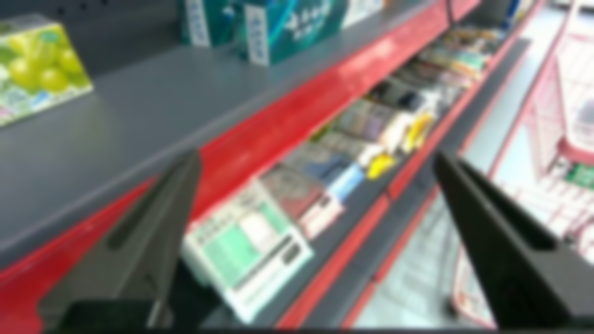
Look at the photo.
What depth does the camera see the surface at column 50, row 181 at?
163 millimeters
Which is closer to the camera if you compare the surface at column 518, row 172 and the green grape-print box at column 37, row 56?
the green grape-print box at column 37, row 56
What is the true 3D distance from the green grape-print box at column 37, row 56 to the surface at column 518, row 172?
1951 millimeters
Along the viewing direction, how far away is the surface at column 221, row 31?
296 millimeters
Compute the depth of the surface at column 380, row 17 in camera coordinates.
352 millimeters
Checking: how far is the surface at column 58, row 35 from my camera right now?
210 millimeters
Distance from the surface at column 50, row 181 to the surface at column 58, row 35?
115 millimeters
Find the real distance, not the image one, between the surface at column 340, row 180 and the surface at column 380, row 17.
391 millimeters
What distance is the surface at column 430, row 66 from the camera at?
1162 millimeters
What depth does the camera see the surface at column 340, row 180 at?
688 millimeters
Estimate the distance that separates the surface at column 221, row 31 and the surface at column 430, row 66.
1082 millimeters
